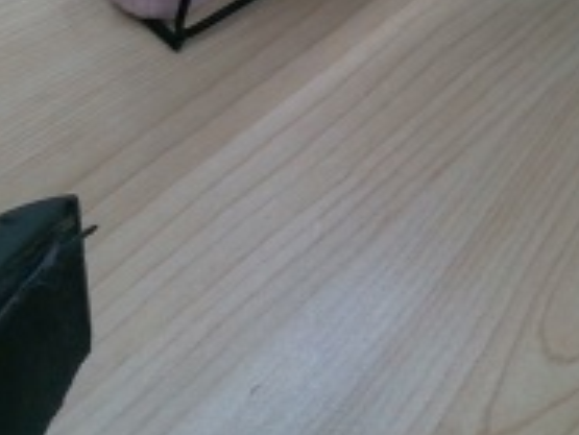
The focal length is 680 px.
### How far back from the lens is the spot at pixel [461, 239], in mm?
197

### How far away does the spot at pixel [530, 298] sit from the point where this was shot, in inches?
7.4

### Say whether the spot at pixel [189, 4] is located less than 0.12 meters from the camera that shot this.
Nope

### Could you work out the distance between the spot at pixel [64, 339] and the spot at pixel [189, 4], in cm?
17.6

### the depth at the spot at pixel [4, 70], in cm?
22.6

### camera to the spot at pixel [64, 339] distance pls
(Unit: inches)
3.5

